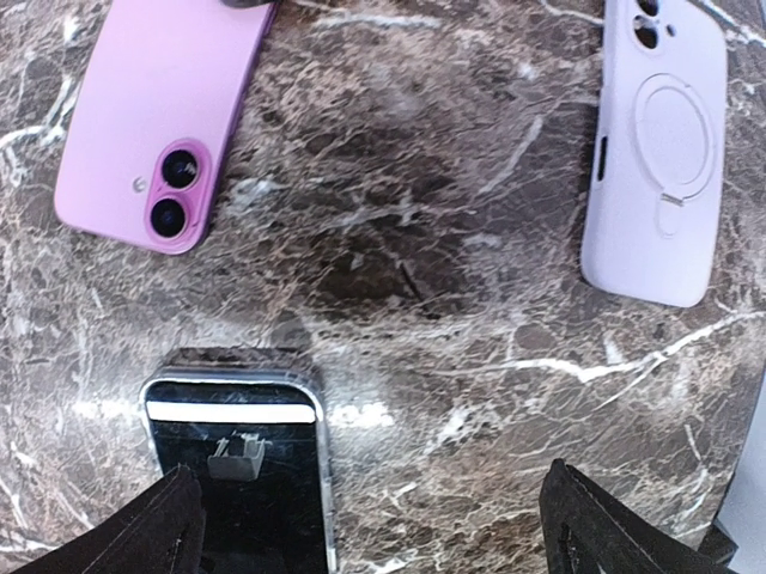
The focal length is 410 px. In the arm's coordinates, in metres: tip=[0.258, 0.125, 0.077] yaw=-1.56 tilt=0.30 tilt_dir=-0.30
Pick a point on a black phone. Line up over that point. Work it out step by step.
Black phone: pixel (248, 429)
Going straight down, the gripper lands at: (358, 392)
Offset right in the image ≈ -0.043 m
Offset up in the image ≈ -0.012 m
Image right, in the arm's axes = (cos(yaw), sin(yaw)) = (cos(-1.56), sin(-1.56)) = (0.011, -1.000)
Image up, in the arm's axes = (-sin(yaw), cos(yaw)) = (1.000, 0.011)
Move = offset right × image right + offset up × image up = -0.043 × (0.011, -1.000) + (-0.012) × (1.000, 0.011) = (-0.012, 0.043) m
Goal = tip + move = (0.258, 0.125) + (-0.012, 0.043) = (0.246, 0.168) m
Length of the move = √((-0.012)² + 0.043²) = 0.045 m
Lined up to begin with (within 0.02 m)? 0.045 ≥ 0.02, so no
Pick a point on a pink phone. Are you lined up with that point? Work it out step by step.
Pink phone: pixel (156, 116)
Going straight down, the gripper lands at: (358, 392)
Offset right in the image ≈ -0.074 m
Offset up in the image ≈ 0.108 m
Image right, in the arm's axes = (cos(yaw), sin(yaw)) = (cos(-1.56), sin(-1.56)) = (0.011, -1.000)
Image up, in the arm's axes = (-sin(yaw), cos(yaw)) = (1.000, 0.011)
Move = offset right × image right + offset up × image up = -0.074 × (0.011, -1.000) + 0.108 × (1.000, 0.011) = (0.107, 0.075) m
Goal = tip + move = (0.258, 0.125) + (0.107, 0.075) = (0.365, 0.200) m
Length of the move = √(0.107² + 0.075²) = 0.131 m
Lined up (within 0.02 m)? 0.131 ≥ 0.02, so no
